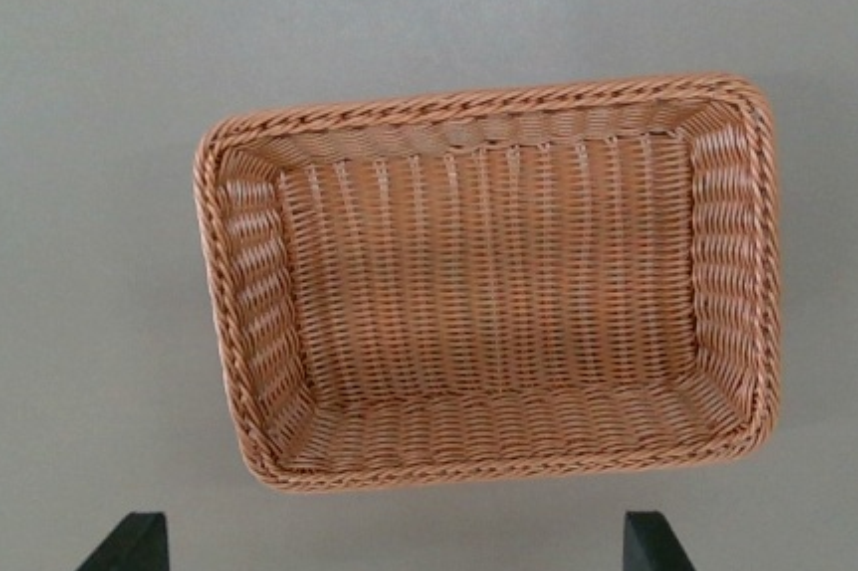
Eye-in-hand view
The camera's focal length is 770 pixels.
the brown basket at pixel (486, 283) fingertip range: 363 mm
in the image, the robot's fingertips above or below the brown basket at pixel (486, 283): below
